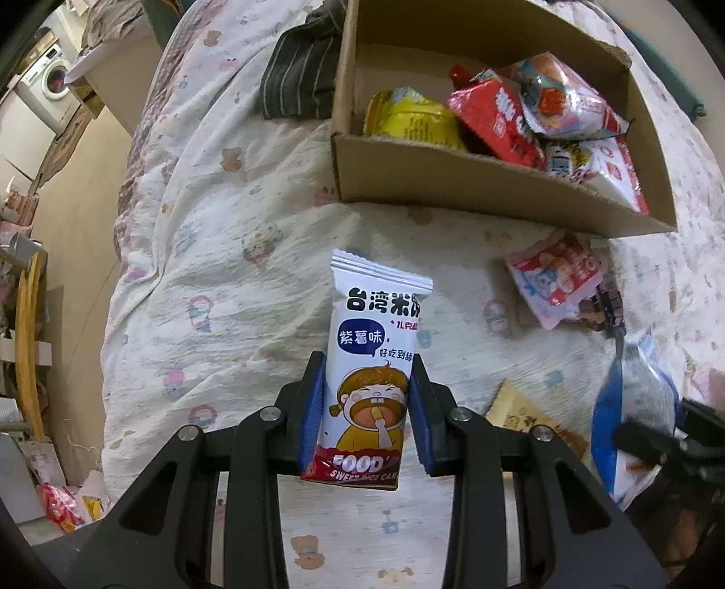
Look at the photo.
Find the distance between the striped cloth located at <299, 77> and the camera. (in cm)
18.0 centimetres
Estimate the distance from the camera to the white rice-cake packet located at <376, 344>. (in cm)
10.2 centimetres
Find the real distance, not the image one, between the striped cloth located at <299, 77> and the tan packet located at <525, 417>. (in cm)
31.2 centimetres
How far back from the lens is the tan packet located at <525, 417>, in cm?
15.1 centimetres
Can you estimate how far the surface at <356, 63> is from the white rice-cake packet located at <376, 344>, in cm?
24.3 centimetres
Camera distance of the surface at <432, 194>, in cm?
15.8 centimetres
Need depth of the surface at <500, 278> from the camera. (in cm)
17.7 centimetres
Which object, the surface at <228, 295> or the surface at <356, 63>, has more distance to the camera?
The surface at <356, 63>
